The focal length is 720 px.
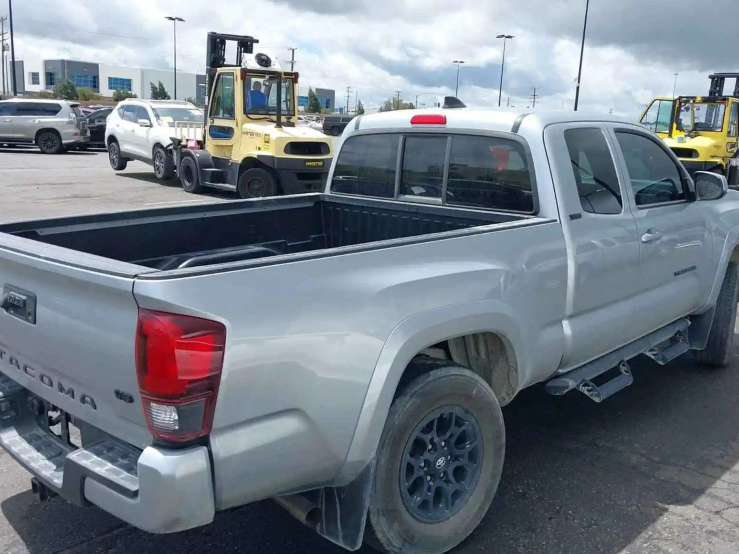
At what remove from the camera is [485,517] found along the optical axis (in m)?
3.44

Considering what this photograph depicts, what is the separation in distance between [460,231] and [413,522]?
1256 mm

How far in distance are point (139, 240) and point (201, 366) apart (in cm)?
182

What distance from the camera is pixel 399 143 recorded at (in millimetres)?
4466

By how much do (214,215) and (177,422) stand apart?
83.3 inches

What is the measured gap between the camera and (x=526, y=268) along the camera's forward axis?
3.36 meters

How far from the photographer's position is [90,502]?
2519 mm

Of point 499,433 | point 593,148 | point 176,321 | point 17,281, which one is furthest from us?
point 593,148

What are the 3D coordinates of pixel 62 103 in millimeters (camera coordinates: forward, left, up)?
(26471, 11212, 6362)

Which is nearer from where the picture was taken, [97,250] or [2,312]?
[2,312]

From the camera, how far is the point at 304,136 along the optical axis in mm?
14309

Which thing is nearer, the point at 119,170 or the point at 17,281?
the point at 17,281

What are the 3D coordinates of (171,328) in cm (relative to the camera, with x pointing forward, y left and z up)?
(220, 60, -16)

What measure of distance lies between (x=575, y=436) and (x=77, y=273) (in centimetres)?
311

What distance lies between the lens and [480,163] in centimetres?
406

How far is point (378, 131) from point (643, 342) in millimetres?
2160

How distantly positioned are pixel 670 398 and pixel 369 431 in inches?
125

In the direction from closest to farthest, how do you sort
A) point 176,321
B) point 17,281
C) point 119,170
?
1. point 176,321
2. point 17,281
3. point 119,170

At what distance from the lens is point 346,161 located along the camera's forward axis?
4827 mm

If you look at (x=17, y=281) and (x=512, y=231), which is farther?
(x=512, y=231)

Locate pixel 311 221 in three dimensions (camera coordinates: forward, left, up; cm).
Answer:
(478, 38, 37)

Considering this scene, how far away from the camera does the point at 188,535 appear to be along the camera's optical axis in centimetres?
332

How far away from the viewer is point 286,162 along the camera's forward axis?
45.8ft
